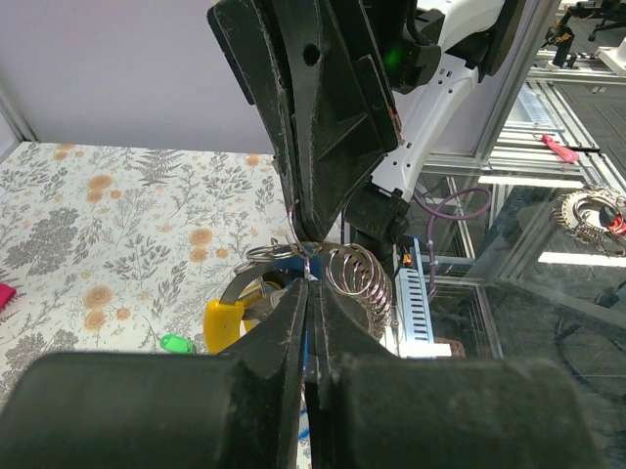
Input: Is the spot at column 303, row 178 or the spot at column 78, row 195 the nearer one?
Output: the spot at column 303, row 178
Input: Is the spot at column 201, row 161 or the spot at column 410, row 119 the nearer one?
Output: the spot at column 410, row 119
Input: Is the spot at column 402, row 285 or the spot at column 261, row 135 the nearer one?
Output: the spot at column 402, row 285
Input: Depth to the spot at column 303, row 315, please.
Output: 11 cm
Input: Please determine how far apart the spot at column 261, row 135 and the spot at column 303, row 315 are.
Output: 79 cm
